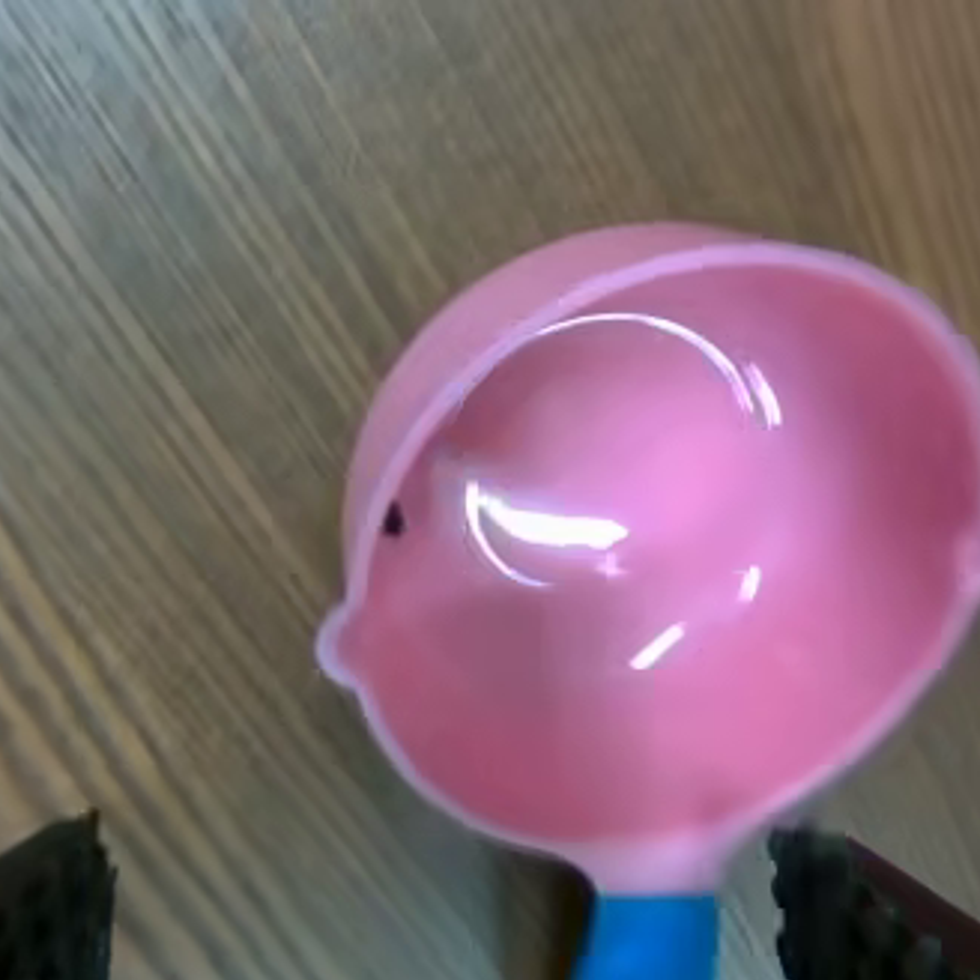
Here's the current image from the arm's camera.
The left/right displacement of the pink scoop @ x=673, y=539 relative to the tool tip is 2.9 centimeters to the right.
